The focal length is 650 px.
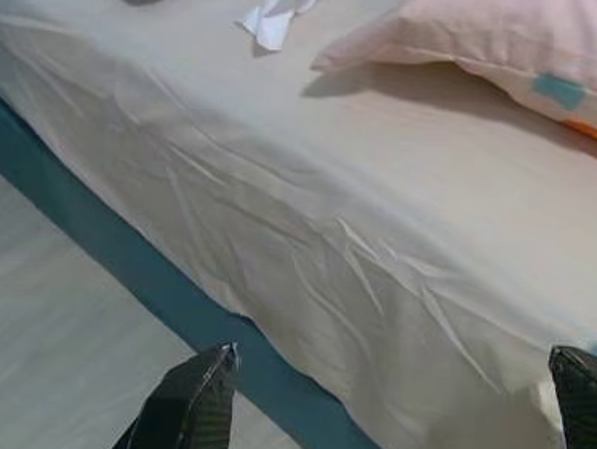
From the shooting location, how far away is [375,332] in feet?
1.511

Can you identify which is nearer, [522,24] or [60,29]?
[522,24]

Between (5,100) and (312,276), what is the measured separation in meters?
0.518

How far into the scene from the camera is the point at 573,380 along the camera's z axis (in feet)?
0.328

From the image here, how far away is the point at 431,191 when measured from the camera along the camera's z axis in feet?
1.438

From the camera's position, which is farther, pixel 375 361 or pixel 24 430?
pixel 24 430

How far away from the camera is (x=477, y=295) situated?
1.291 ft

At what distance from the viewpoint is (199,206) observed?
0.556 m

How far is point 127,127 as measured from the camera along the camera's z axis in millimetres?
585

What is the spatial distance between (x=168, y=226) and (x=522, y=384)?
14.51 inches

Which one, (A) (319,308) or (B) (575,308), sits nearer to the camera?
(B) (575,308)

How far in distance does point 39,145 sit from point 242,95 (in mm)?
387

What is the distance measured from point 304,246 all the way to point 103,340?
49.8 cm

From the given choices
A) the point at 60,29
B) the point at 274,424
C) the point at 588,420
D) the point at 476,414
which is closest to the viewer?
the point at 588,420

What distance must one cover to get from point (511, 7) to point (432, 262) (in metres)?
0.162

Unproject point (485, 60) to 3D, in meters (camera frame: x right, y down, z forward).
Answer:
(0.122, -0.105, 0.425)

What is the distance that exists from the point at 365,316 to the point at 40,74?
0.426 m

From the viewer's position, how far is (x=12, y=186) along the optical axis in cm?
103.0

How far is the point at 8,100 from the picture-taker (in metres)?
0.795

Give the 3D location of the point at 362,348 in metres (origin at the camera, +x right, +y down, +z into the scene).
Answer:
(0.048, 0.093, 0.482)

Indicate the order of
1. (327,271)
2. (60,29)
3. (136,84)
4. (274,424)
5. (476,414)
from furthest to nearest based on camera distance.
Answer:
(274,424) → (60,29) → (136,84) → (327,271) → (476,414)

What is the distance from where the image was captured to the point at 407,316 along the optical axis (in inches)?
16.77

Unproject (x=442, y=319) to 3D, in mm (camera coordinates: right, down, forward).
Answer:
(92, 60, 407)
